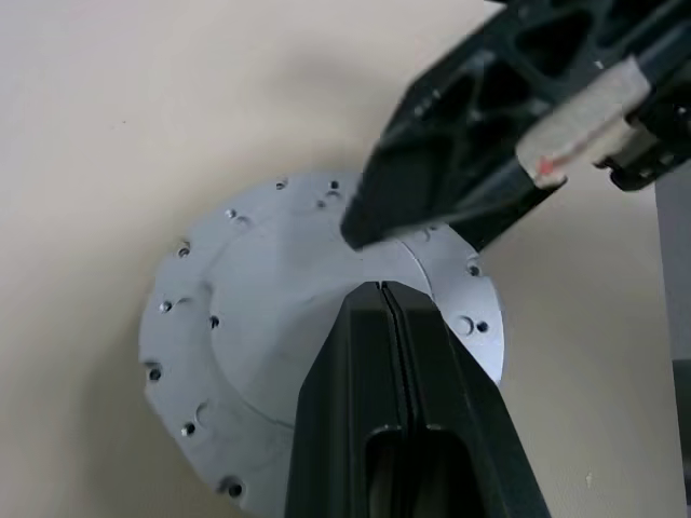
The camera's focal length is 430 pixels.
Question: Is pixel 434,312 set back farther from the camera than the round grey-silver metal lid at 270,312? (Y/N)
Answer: N

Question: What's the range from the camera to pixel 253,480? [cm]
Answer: roughly 8.7 centimeters

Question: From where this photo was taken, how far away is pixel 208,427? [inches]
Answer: roughly 3.7 inches

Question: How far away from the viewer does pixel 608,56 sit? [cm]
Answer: roughly 6.6 centimeters

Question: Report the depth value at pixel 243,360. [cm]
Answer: roughly 10.1 centimeters

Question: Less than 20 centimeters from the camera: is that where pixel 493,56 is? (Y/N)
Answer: Y

